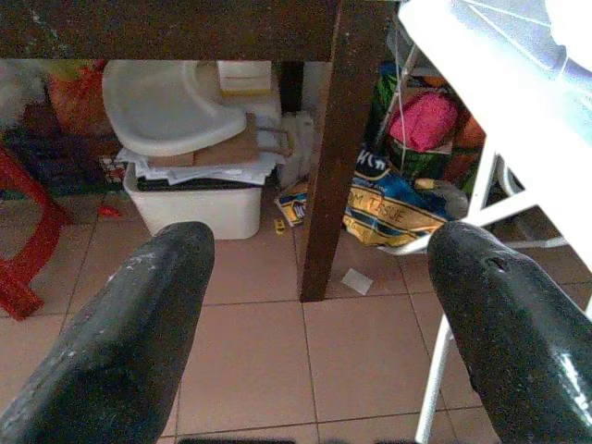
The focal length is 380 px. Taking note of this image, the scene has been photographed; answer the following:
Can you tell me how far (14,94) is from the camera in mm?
907

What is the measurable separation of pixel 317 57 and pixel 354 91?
66 millimetres

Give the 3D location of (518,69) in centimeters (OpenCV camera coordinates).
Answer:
(14.8, -10.4, 24.6)

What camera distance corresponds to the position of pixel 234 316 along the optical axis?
0.903 meters

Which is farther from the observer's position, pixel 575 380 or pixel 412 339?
pixel 412 339

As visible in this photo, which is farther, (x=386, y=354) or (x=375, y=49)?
(x=386, y=354)

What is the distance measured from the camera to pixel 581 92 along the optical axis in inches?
8.84

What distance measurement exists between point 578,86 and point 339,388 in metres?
0.735

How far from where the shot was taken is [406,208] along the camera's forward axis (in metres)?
0.836

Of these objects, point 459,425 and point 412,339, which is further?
point 412,339

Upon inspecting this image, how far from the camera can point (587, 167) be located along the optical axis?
0.193 meters

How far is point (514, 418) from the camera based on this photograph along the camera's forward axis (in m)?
0.064

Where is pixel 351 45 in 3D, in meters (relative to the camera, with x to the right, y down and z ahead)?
(0.062, -0.208, 0.428)

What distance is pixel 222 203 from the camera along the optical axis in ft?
3.028

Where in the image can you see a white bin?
(199, 209)

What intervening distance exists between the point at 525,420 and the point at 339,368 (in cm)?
83.0

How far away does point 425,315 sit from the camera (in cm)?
92.6

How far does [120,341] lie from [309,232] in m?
0.668
